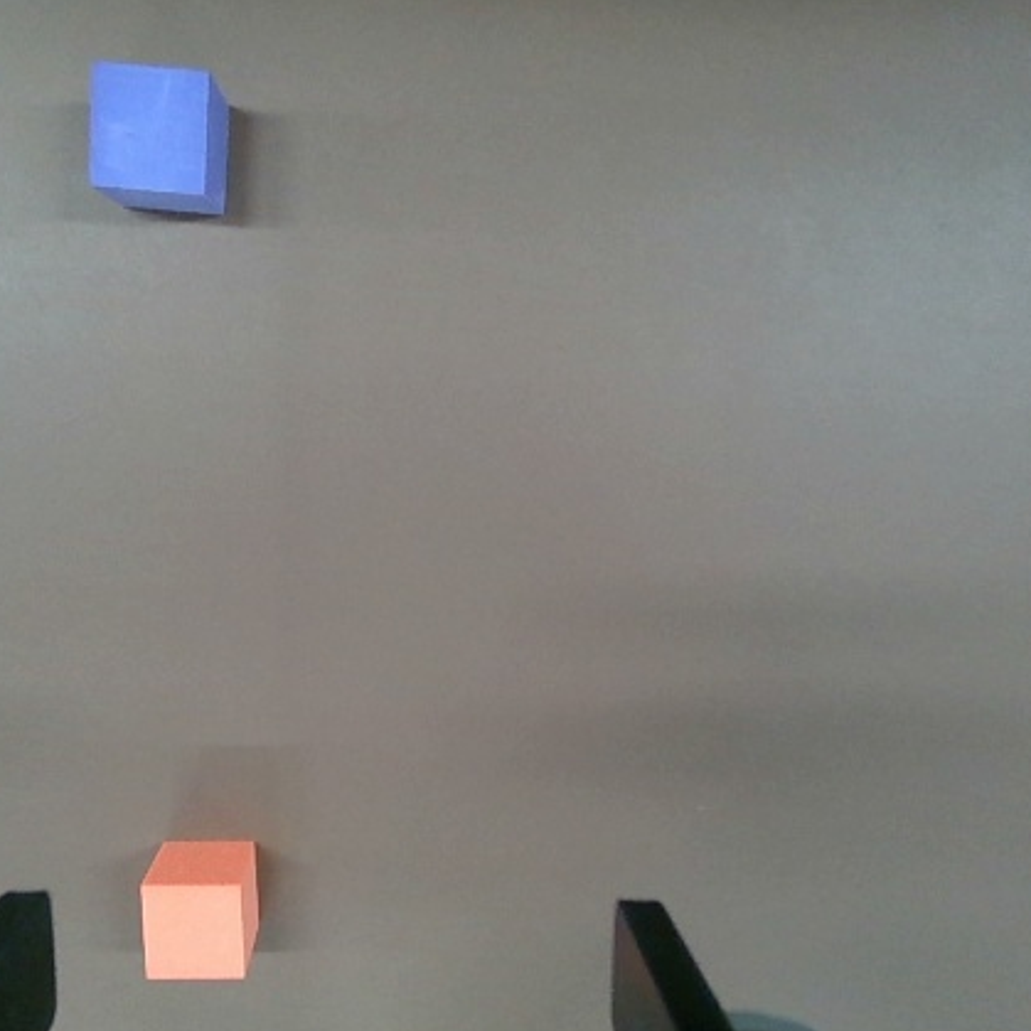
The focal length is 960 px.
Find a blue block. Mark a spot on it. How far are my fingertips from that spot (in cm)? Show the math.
Where the fingertips would meet: at (342, 916), depth ≈ 16.4 cm
Blue block: at (161, 121), depth ≈ 48.1 cm
Ahead = object depth - fingertip depth = 48.1 - 16.4 = 31.7 cm
Right of the fingertips ≈ -11.3 cm
Down from the fingertips ≈ -28.7 cm
Distance = √(ahead² + right² + down²) = √(31.7² + (-11.3)² + (-28.7)²) = 44.2 cm
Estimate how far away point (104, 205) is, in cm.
54.5
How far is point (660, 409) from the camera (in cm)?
57.3
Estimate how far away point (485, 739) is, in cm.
61.2
